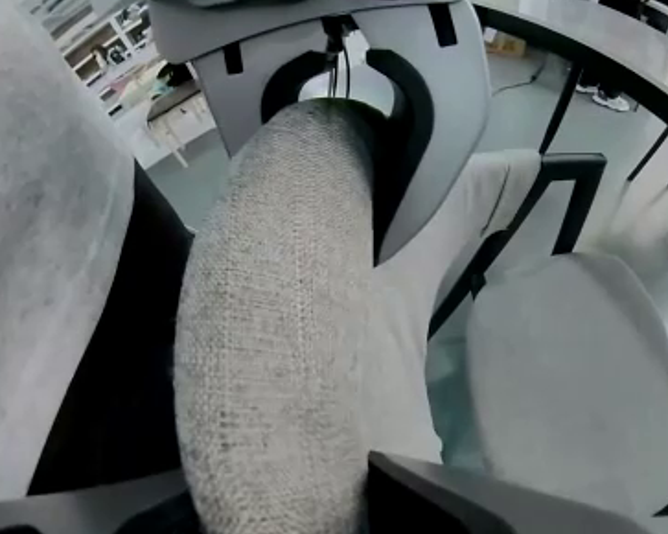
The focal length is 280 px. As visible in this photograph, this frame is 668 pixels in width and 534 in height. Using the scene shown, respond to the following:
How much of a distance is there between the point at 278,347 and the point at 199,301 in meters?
0.027

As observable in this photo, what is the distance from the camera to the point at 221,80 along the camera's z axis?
0.102 m

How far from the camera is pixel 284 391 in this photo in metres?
0.067

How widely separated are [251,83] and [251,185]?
1.93 inches

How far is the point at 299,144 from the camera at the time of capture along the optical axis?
0.106 metres

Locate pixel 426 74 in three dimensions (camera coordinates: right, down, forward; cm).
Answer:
(3.2, -6.8, 8.9)

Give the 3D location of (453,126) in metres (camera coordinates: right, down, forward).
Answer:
(0.045, -0.054, 0.099)

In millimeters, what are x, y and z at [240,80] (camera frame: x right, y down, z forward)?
(-37, -78, 103)

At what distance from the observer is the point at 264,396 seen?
65mm

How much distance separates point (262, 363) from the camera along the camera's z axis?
6.8cm

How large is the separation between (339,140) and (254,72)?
0.044 metres

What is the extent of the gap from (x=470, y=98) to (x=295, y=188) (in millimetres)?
72

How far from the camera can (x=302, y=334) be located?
7.5 cm

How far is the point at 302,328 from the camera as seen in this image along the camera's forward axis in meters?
0.076

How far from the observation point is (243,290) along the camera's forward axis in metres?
0.075

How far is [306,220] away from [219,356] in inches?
2.03

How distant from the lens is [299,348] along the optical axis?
0.240ft
